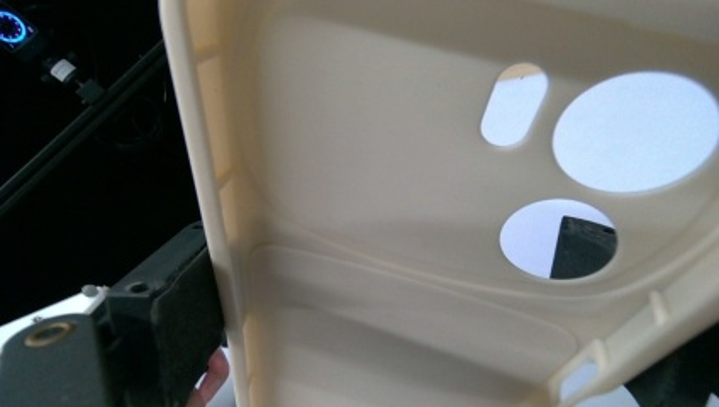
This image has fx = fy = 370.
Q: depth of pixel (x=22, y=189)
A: 78.5 cm
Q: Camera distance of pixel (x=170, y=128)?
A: 95.4 cm
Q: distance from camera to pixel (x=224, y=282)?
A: 8.0 cm
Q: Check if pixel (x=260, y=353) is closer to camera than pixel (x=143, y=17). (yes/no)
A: yes
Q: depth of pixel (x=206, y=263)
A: 7.7 cm
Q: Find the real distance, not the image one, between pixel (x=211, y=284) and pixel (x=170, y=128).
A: 101.1 cm
